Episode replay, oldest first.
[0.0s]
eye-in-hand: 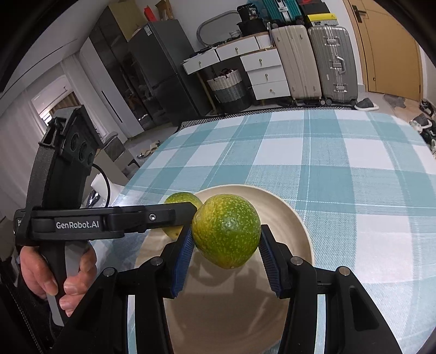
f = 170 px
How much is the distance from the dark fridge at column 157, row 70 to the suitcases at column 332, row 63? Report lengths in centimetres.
186.8 cm.
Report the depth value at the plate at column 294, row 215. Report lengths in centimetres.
14.8 cm.
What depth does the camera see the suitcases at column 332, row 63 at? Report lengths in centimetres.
86.6 cm.
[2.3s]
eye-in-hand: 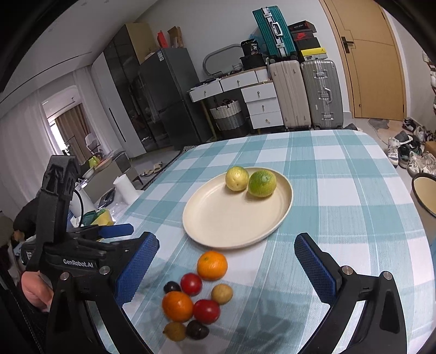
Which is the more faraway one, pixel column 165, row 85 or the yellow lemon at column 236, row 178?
Pixel column 165, row 85.
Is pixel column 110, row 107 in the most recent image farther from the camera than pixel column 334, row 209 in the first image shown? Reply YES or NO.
YES.
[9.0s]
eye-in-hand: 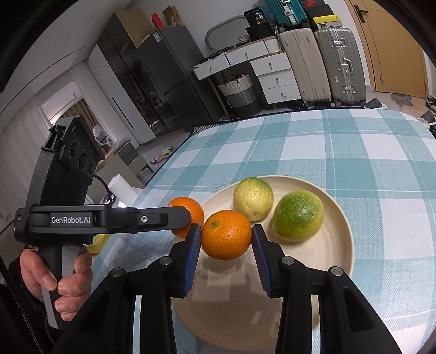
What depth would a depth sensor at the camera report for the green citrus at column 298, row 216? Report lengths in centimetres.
13.6 cm.
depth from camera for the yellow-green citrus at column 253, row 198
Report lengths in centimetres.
17.5 cm.
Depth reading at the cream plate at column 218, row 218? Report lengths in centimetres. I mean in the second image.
30.1 cm.
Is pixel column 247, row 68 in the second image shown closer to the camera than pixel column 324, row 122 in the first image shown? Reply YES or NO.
NO.
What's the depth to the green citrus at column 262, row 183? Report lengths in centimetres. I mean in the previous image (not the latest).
28.3 cm.
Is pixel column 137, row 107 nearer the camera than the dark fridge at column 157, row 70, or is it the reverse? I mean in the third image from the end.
The dark fridge at column 157, row 70.
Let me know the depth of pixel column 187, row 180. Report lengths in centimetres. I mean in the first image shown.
29.8 cm.
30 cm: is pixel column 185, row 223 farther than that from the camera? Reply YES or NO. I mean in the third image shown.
NO.
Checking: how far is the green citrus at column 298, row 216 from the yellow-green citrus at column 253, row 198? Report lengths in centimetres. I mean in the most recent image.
5.4 cm.
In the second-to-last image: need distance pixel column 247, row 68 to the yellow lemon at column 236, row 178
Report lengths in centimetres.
172.9 cm.
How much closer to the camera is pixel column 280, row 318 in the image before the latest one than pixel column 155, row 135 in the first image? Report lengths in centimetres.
212.0 cm.
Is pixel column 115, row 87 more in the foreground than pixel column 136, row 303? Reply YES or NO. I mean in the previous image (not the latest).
NO.
